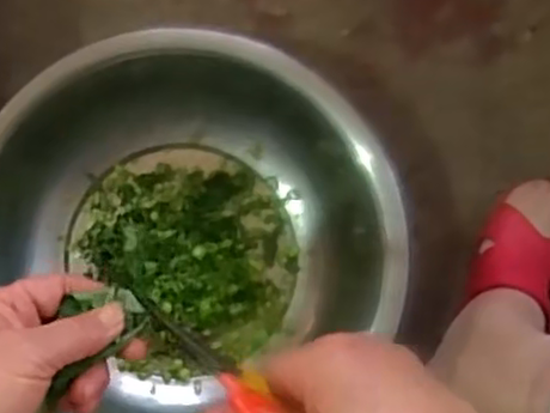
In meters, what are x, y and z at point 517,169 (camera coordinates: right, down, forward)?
(0.214, -0.033, 0.747)

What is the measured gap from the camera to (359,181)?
25.82 inches

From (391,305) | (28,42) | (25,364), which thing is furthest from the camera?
(28,42)

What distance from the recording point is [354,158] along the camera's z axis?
66.0 cm

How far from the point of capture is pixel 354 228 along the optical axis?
65.9cm

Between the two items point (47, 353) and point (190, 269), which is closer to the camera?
point (47, 353)

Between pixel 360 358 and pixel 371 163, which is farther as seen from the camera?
pixel 371 163

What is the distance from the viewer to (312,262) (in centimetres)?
70.5

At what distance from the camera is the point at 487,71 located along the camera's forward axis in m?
0.760

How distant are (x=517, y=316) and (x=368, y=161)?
164mm

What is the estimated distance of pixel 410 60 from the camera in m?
0.759

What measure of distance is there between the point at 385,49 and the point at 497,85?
10.6 cm

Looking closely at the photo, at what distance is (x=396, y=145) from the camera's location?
2.470 ft

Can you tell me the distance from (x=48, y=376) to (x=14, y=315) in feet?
0.123

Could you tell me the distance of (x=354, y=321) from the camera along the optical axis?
653 mm

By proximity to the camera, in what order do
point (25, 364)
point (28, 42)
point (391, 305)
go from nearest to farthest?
1. point (25, 364)
2. point (391, 305)
3. point (28, 42)

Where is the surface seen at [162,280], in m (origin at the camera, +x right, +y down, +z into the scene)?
(-0.099, 0.065, 0.692)

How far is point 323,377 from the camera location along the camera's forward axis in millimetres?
355

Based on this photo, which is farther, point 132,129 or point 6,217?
point 132,129

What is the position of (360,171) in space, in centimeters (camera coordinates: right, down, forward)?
(6.8, -2.8, 65.6)

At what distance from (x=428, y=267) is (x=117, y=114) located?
1.043ft

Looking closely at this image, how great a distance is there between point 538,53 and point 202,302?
15.03 inches

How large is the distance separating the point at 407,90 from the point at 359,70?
0.156ft
